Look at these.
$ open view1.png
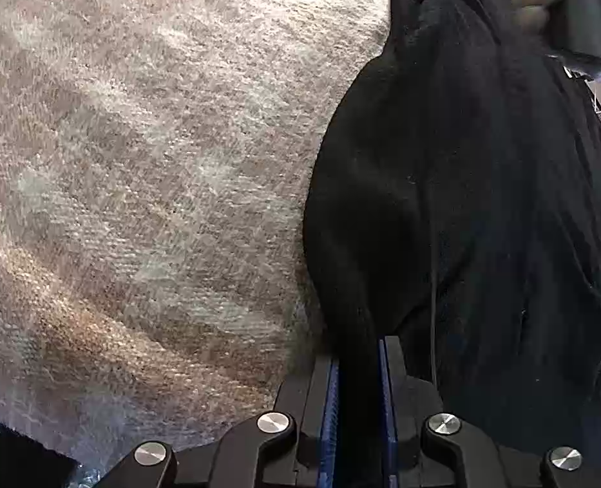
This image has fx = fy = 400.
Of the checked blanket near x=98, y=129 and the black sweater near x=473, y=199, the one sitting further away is the black sweater.
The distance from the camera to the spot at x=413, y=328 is 13.2 centimeters.
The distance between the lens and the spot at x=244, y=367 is 10.6 centimeters.
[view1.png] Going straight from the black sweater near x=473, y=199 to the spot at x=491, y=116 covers 8.2 centimeters.
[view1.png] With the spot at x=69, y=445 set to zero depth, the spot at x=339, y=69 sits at 9.1 centimeters.
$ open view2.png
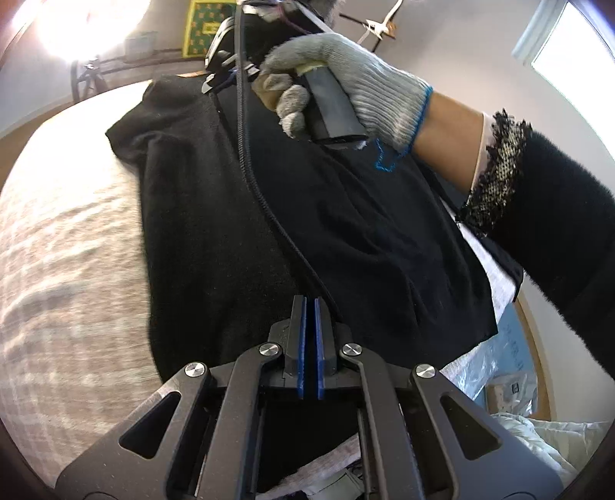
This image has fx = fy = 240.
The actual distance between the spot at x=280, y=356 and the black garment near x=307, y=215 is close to 14.2 centimeters.
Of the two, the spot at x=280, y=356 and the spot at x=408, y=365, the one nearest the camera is the spot at x=280, y=356.
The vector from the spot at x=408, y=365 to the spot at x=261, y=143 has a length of 25.5 centimeters.
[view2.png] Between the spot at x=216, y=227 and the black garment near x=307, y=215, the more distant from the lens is the black garment near x=307, y=215.
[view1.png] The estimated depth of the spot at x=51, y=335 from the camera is 8.4 centimeters.
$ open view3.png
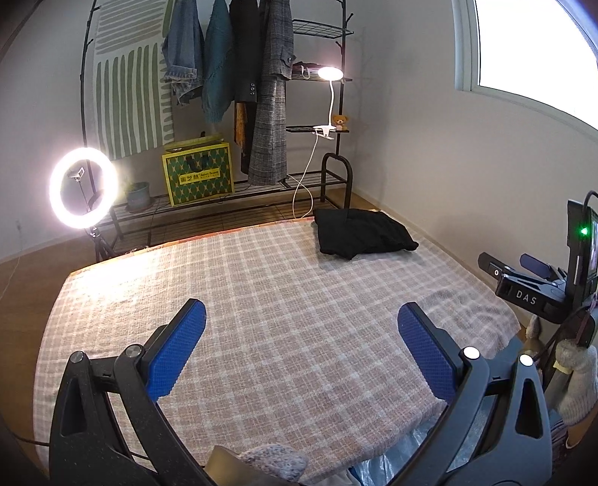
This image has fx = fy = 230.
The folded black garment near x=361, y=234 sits 66.9 centimeters from the camera.
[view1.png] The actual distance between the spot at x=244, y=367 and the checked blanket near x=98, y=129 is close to 8.4 centimeters.
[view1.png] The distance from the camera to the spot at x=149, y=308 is 10.0 centimeters.
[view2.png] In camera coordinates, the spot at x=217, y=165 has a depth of 20.2 centimeters.
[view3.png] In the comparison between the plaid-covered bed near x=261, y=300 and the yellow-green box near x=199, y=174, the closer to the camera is the plaid-covered bed.
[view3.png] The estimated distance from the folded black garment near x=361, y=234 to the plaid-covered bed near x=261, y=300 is 34.5 centimeters.
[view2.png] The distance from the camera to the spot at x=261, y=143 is 23.9 centimeters.
